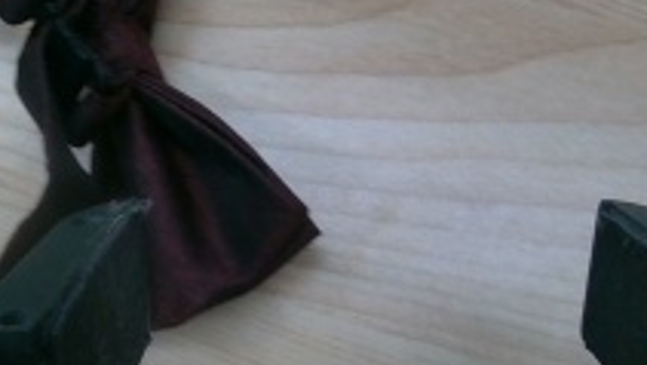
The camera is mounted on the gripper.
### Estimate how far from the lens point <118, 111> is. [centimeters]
Estimated at 14.5 cm.

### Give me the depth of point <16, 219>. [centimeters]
I'd say 15.9 cm.

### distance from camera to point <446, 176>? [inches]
It's 6.0 in away.

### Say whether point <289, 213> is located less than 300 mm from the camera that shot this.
yes

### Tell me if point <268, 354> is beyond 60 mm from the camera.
yes

